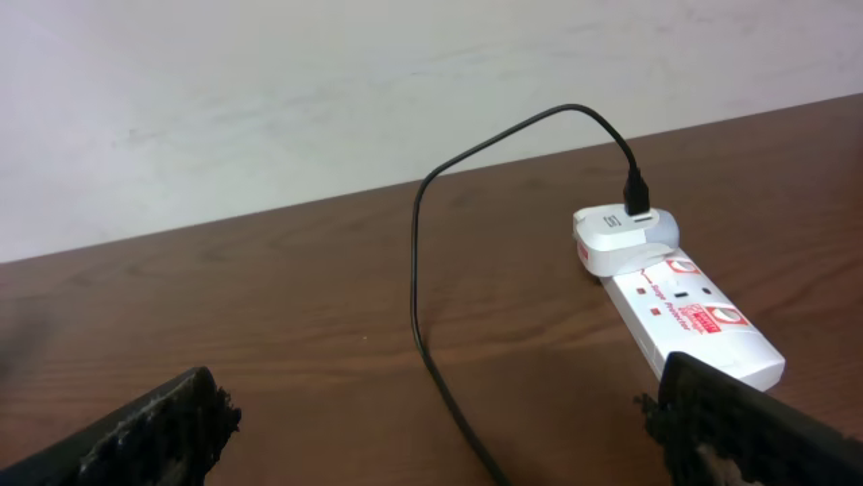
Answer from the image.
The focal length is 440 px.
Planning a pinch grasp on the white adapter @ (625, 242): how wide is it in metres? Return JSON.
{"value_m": 0.071}
